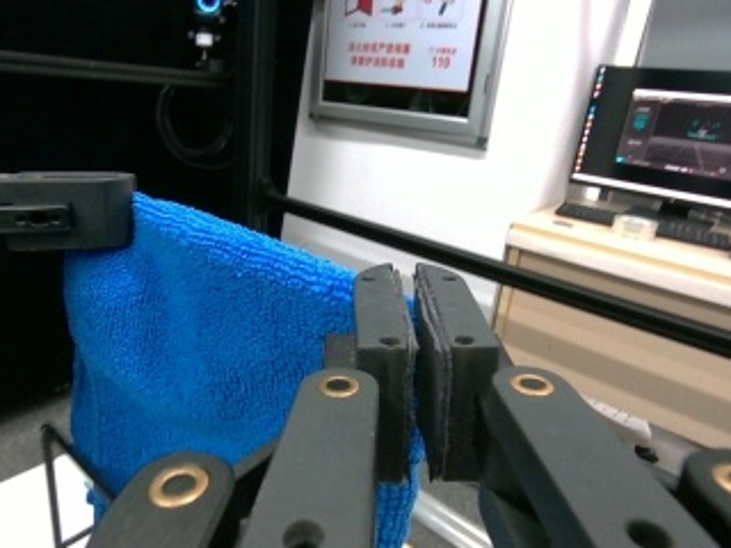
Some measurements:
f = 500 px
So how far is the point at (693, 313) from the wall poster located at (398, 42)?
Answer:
Roughly 3.3 feet in a straight line.
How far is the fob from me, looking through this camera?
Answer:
The camera can't see the fob from here.
